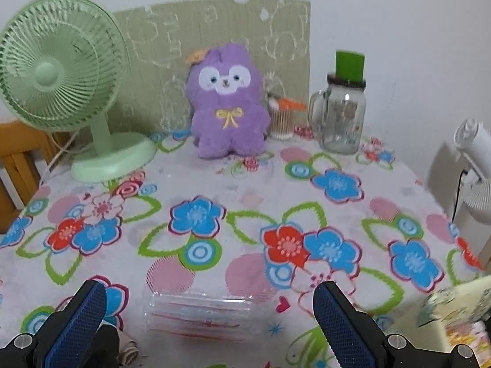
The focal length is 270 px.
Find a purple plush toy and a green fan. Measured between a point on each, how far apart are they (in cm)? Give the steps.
Purple plush toy: pixel (227, 101), depth ≈ 43.8 cm
Green fan: pixel (56, 64), depth ≈ 28.5 cm
Difference across the image ≈ 23.5 cm
Depth difference = 43.8 - 28.5 = 15.3 cm
Total distance = √(difference across the image² + depth difference²) = √(23.5² + 15.3²) = 28.0 cm
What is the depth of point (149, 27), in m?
0.45
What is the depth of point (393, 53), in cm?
44.7
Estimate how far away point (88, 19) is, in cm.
26.8
